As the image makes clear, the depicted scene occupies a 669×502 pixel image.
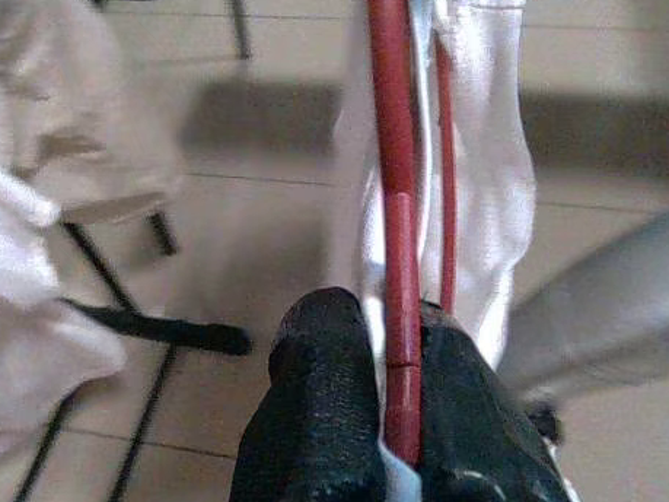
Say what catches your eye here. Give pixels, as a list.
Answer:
- red hanger [400, 285]

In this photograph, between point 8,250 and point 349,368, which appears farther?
point 8,250

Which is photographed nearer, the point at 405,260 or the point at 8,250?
the point at 405,260

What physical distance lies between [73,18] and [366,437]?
22.78 inches

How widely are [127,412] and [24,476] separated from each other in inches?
7.00

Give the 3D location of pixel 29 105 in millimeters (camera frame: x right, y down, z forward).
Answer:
(-297, -141, 574)

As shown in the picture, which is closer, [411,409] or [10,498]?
[411,409]

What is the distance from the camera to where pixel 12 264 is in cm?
43.1

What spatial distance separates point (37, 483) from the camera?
2.832 ft

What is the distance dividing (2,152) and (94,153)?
15.4 cm

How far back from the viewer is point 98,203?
689mm

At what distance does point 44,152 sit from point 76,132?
1.88 inches

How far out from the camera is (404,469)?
0.061m

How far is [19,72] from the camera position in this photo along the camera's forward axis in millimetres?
546

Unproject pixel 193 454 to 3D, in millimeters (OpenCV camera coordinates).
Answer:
(-210, 302, 865)

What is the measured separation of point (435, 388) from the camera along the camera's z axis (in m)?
0.066

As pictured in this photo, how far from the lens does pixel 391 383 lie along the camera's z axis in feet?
0.219

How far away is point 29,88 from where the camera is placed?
0.562 metres
